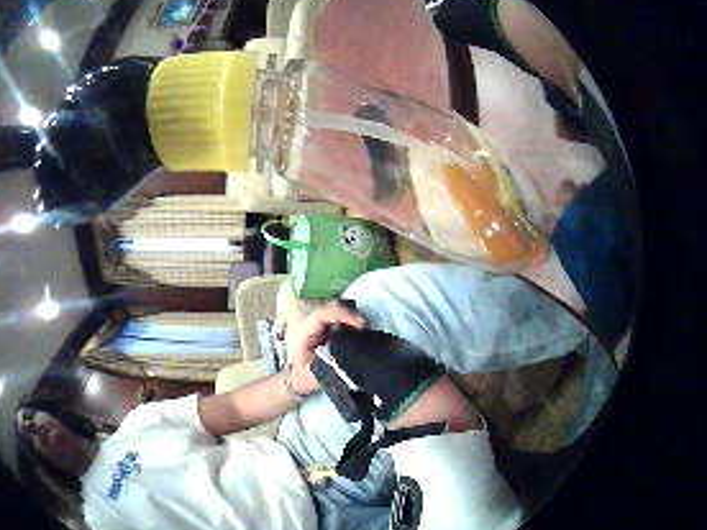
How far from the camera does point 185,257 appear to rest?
2.518 metres

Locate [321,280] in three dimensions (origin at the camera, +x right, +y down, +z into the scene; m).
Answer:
(-0.108, 0.053, 0.683)

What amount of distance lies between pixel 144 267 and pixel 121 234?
2.423 feet

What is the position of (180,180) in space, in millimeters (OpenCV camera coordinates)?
(-2629, -1365, 2165)

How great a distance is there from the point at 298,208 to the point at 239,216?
2.257 meters

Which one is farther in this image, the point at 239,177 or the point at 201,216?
the point at 201,216

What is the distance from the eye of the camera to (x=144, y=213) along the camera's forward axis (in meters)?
1.929

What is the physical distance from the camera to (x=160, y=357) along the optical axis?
5.954 ft

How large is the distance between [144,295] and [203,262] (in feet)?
5.074

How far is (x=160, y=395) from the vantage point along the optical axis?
153.2cm

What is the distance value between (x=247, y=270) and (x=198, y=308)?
7.636 ft

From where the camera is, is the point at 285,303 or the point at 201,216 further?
the point at 201,216

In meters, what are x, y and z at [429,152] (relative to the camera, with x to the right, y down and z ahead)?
(0.046, -0.062, 0.102)

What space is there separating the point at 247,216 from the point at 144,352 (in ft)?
9.347

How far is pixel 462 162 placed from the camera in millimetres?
107

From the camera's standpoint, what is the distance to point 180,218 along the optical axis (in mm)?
2276

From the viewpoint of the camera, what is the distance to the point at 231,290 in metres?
1.727

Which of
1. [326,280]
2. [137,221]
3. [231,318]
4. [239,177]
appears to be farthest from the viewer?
[231,318]

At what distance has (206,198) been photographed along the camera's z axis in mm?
2374

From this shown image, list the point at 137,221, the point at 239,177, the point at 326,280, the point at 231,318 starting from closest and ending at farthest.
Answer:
1. the point at 326,280
2. the point at 239,177
3. the point at 137,221
4. the point at 231,318

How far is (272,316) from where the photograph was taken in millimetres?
993

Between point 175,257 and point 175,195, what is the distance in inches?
41.34

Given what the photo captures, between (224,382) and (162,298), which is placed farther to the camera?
(162,298)
